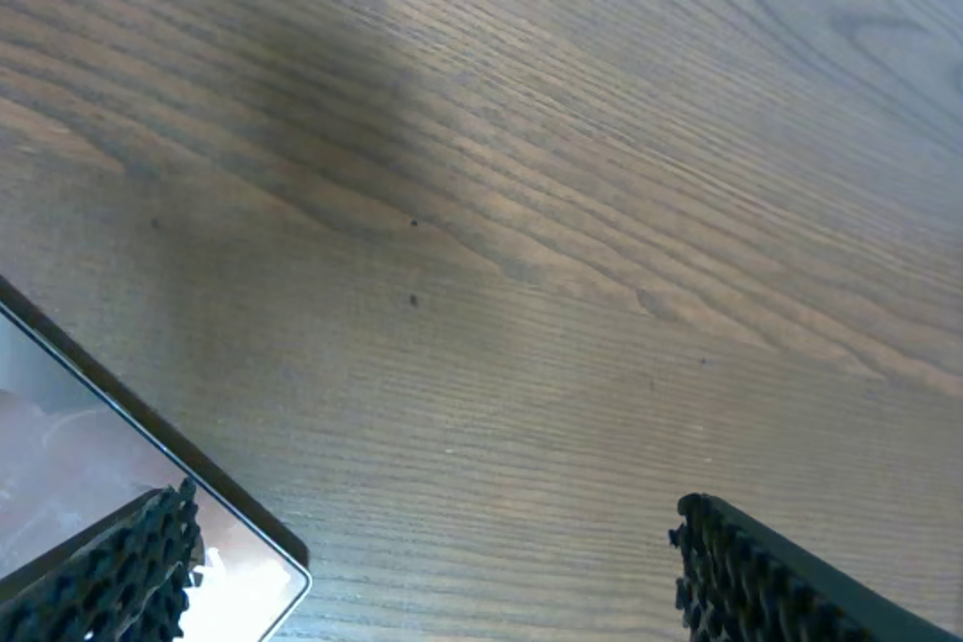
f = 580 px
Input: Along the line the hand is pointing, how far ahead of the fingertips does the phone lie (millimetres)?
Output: approx. 77 mm
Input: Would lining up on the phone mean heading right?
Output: no
